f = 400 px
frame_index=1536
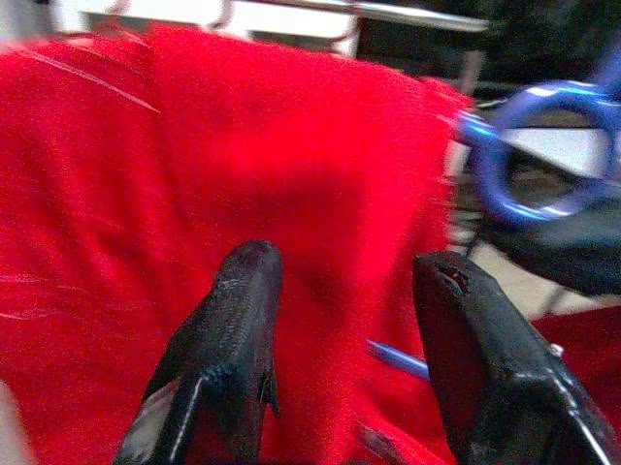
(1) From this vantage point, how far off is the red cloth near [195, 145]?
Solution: 0.113 meters
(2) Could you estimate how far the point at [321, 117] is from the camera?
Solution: 0.106 meters
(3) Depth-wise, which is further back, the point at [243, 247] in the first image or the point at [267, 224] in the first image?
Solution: the point at [267, 224] in the first image
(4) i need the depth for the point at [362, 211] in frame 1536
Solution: 0.102 meters
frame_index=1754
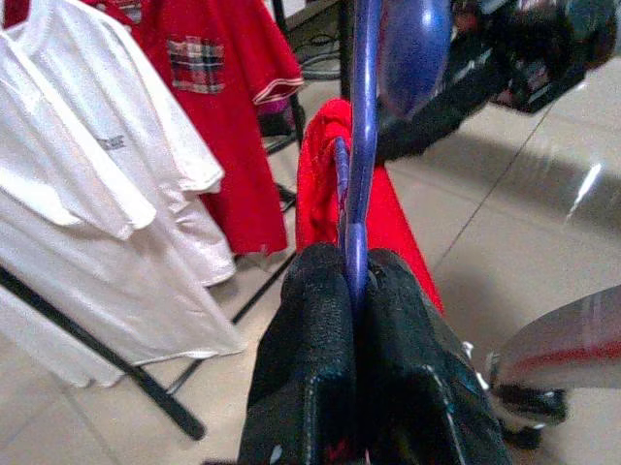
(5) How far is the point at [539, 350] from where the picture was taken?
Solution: 0.465 meters
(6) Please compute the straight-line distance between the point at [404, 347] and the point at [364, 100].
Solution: 0.048 meters
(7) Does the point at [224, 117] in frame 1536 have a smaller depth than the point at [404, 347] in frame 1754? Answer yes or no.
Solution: no
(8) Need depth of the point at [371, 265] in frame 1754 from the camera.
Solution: 0.080 meters
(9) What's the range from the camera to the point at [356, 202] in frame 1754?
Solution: 0.076 meters
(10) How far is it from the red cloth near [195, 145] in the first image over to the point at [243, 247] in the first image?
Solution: 0.040 meters
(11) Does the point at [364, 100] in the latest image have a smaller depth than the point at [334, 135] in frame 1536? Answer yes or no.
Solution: yes
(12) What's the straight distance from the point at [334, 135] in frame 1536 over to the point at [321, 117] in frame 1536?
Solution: 0.006 meters
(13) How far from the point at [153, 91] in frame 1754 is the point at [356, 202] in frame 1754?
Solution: 0.530 meters
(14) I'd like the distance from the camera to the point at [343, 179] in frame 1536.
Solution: 0.104 meters
